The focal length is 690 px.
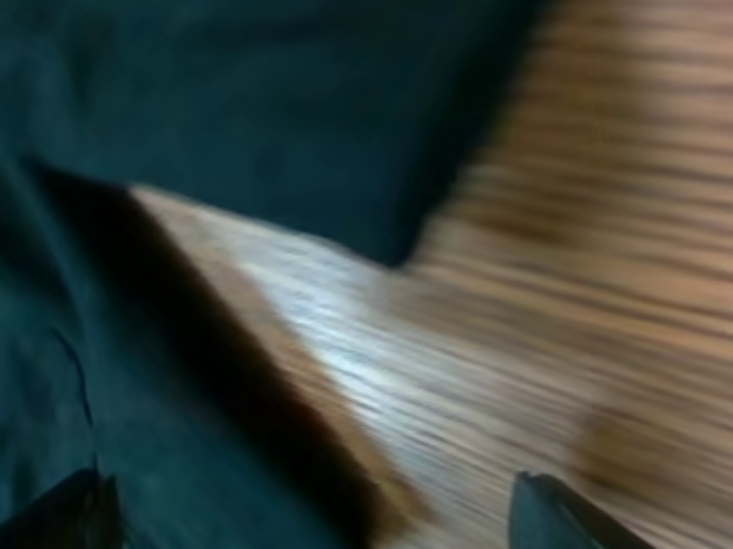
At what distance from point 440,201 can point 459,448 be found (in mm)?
40

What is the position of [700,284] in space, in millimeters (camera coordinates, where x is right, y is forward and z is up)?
(41, 88, -1)

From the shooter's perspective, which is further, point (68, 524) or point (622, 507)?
point (622, 507)

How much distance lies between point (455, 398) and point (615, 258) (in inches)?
1.31

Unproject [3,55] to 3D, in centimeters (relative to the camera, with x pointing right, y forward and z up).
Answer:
(-7.0, 12.6, 4.2)

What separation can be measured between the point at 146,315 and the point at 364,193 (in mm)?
57

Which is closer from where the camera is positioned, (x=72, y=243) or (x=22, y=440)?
(x=72, y=243)

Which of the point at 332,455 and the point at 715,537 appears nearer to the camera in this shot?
the point at 715,537

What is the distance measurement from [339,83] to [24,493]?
14.5 centimetres

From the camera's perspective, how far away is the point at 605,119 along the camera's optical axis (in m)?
0.087

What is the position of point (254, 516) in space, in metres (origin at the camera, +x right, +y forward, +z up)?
(-0.022, 0.134, -0.047)

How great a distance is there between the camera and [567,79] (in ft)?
0.288

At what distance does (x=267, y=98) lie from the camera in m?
0.103

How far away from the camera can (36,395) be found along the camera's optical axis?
0.160 m

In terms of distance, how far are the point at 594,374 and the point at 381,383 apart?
3.4 centimetres

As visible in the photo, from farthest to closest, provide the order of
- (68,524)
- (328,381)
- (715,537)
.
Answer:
(328,381), (715,537), (68,524)

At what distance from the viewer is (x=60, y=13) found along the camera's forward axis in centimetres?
11.7

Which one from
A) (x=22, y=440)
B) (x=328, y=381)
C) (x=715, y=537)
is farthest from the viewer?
(x=22, y=440)

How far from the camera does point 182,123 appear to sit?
0.111 metres

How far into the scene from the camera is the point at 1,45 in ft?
0.411

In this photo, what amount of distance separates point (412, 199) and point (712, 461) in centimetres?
5.3

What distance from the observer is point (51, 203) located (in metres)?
0.131

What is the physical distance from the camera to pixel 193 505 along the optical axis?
0.140 meters
